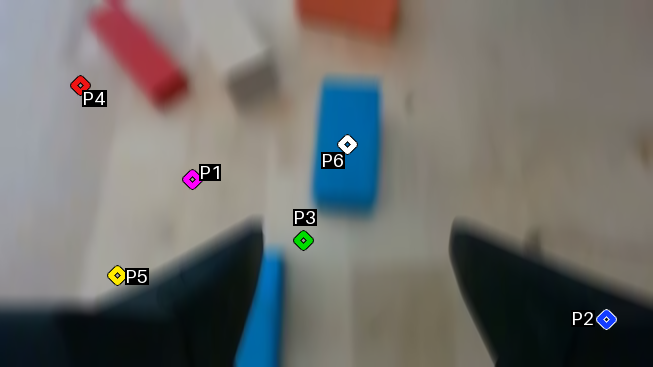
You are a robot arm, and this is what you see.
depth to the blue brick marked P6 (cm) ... 14.7
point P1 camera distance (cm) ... 17.6
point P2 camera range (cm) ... 5.5
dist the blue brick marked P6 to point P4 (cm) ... 16.9
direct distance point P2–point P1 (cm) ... 17.2
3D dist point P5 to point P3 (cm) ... 9.4
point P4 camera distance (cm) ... 19.5
